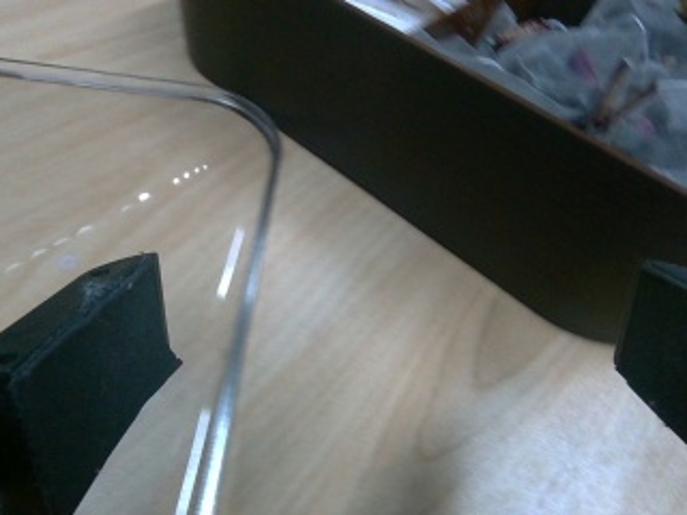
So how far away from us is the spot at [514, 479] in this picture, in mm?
123

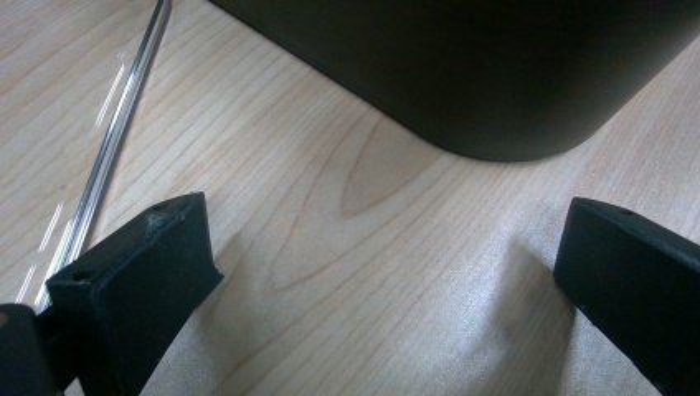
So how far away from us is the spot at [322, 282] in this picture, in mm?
94

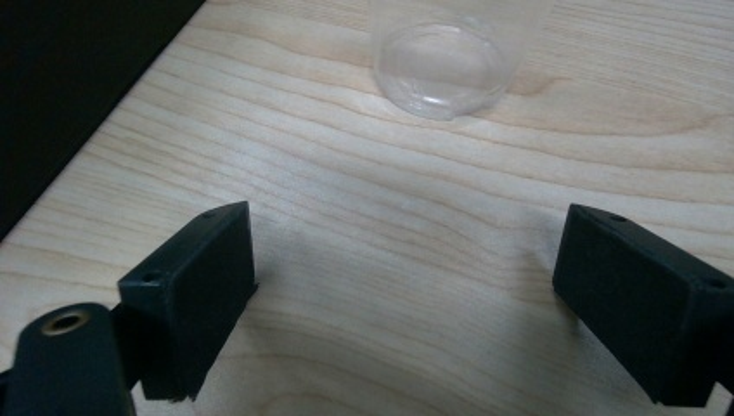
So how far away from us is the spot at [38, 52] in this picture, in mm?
101

